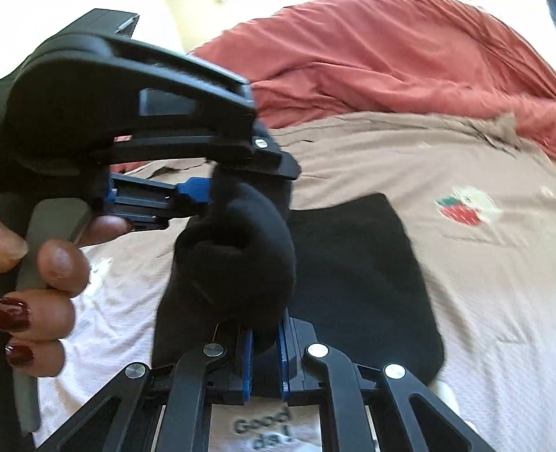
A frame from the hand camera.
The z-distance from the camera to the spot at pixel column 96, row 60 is 0.042 meters.
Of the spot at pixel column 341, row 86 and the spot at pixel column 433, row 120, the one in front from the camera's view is the spot at pixel column 433, row 120.
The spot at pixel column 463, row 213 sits 0.257 meters from the camera.
